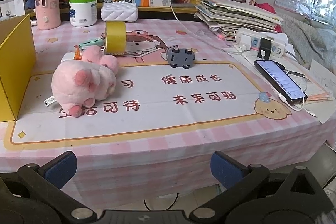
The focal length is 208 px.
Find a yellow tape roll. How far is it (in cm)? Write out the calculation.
Location: (116, 37)
Opposite edges: (105, 38), (126, 38)
Size in the image = 126 − 105 = 21 px
Physical size ≈ 4.5 cm
Distance = focal length × physical size / size in the image = 208 × 4.5 / 21 = 44.6 cm
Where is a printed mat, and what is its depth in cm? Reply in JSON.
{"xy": [177, 108], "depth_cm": 34.9}
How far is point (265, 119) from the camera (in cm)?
34.3
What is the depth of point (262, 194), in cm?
7.5
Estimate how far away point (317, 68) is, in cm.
84.0
